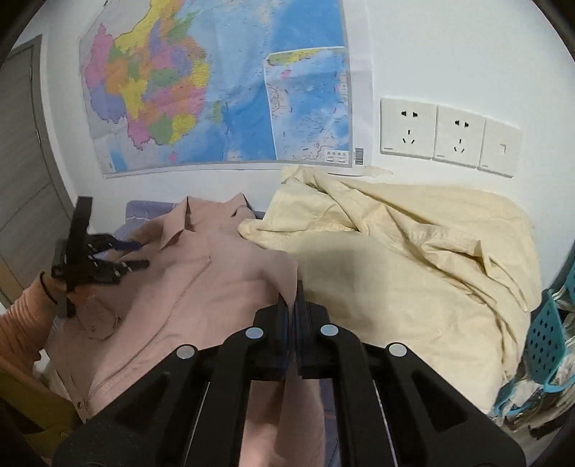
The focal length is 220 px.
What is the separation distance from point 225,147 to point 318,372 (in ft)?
1.30

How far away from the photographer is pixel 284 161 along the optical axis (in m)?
0.35

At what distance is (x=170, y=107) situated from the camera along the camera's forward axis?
0.35m

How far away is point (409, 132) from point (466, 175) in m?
0.10

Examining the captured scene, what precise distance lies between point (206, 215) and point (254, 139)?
192 mm

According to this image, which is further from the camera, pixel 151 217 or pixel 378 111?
pixel 151 217

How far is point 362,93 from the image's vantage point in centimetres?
23.6

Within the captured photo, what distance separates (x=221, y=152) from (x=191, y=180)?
0.12 m

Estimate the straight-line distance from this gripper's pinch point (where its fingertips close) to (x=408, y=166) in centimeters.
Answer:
25.9

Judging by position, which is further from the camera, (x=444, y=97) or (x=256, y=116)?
(x=256, y=116)

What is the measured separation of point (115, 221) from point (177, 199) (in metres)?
0.56

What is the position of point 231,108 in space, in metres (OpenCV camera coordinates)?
(-0.093, -0.218, 0.317)

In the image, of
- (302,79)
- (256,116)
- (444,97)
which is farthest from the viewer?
(256,116)

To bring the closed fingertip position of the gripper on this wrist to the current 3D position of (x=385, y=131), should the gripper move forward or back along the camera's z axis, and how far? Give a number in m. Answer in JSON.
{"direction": "forward", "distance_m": 0.126}

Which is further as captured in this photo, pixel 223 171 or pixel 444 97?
pixel 223 171

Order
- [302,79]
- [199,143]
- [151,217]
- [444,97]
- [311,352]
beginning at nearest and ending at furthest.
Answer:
[311,352]
[444,97]
[302,79]
[199,143]
[151,217]

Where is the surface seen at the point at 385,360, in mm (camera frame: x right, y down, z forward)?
(33, 41, 62)

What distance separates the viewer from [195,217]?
1.477 ft

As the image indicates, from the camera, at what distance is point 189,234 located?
414 mm

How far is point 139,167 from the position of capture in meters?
0.50

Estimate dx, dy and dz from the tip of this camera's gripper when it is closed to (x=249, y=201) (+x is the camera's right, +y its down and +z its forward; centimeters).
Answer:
(-7.7, -11.2, 30.4)

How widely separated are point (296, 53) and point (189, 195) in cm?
39.0

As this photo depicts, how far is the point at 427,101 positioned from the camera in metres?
0.20

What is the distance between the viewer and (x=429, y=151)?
241 mm

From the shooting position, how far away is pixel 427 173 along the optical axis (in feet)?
0.85

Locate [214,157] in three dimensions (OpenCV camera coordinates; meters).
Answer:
(-0.144, -0.159, 0.397)

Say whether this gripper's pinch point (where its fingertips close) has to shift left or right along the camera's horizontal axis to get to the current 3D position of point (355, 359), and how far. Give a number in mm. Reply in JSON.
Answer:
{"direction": "right", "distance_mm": 20}
